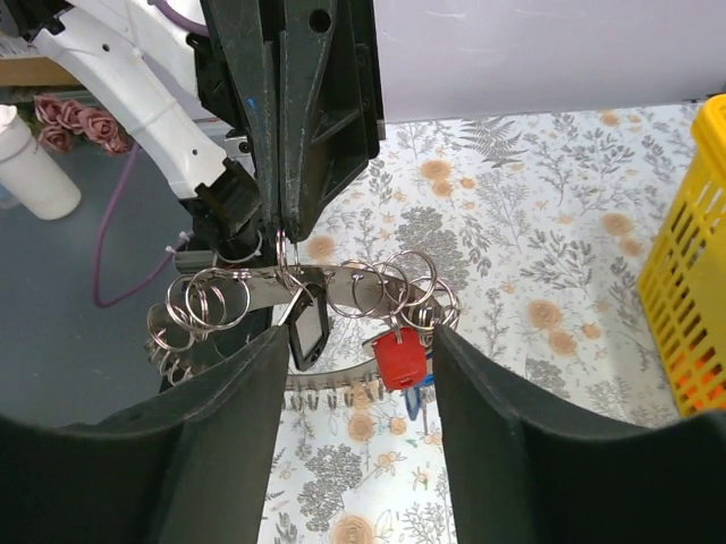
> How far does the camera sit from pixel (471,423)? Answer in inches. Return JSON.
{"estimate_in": 3.7}
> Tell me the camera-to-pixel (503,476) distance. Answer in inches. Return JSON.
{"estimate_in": 2.9}
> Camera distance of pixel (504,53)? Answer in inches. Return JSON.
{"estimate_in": 28.3}
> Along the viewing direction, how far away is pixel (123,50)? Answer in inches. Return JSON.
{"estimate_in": 16.6}
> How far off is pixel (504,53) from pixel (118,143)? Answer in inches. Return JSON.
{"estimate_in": 26.3}
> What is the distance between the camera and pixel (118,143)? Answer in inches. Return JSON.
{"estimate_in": 30.2}
